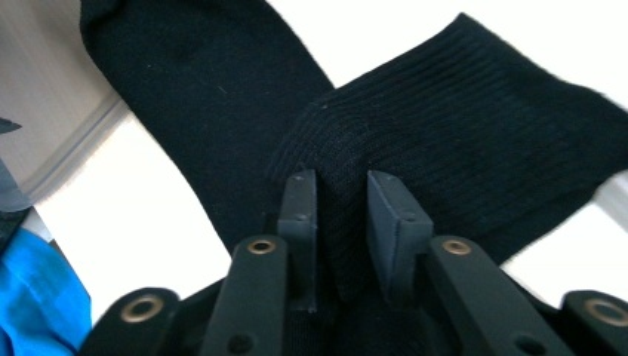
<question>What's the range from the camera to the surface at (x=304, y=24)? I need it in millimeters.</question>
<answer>142 mm.</answer>
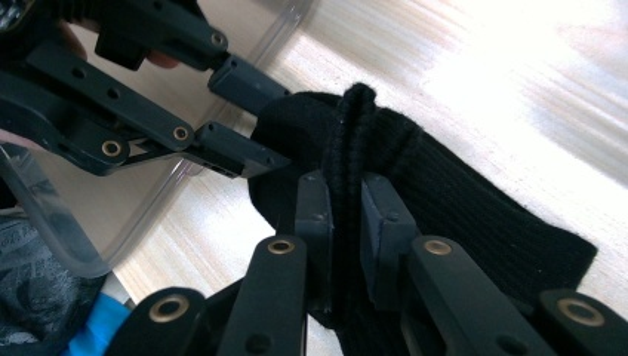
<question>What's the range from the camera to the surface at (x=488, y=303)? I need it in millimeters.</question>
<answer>54 mm.</answer>
